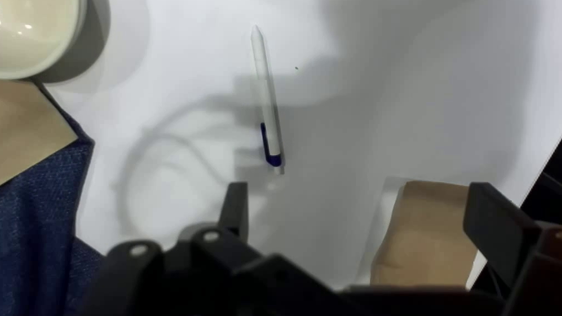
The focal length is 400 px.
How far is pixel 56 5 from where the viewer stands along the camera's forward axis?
0.333 m

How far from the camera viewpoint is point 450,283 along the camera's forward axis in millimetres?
469

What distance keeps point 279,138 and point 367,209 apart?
124mm

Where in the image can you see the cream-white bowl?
(62, 35)

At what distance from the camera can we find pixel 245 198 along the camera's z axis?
142 mm

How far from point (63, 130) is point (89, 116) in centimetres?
2.6

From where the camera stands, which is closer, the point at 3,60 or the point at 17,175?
the point at 3,60

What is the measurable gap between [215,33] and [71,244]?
268mm

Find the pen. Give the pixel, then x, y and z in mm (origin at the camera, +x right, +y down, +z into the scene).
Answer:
(267, 97), at (-13, -57, 380)

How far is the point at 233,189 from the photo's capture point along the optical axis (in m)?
0.149

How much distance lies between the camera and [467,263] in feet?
1.509

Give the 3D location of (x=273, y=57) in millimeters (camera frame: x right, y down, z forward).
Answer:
(-7, -93, 370)

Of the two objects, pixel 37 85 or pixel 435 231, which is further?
pixel 435 231

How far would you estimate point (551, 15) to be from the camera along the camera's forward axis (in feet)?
1.185

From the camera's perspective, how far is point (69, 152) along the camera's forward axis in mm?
384

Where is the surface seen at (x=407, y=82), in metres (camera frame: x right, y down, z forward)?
(0.120, -0.071, 0.382)

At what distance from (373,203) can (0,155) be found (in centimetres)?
36.5

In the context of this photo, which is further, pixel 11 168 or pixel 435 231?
pixel 435 231

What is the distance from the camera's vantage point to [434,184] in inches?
16.57
